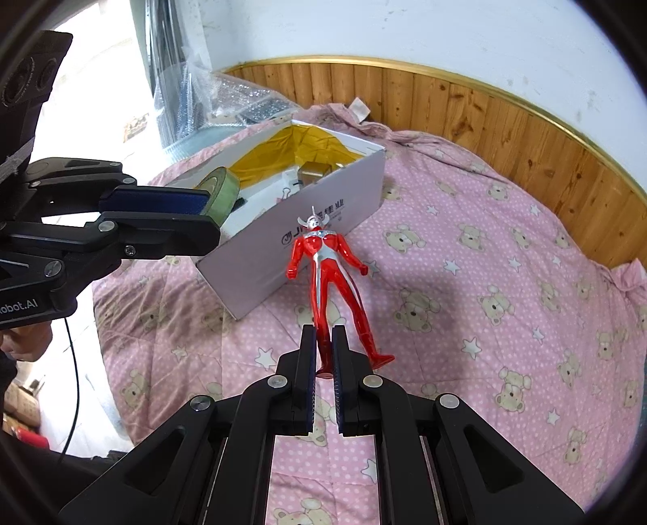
Measured from the camera, the spot at pixel <273, 62> is twenty-seven inches away.
Measured from the camera, the spot at pixel <498, 166> is sixteen inches away.
Measured from the camera, the spot at pixel <251, 85> is twenty-nine inches away.
Measured from the camera, the spot at pixel <442, 354> is ten inches away.
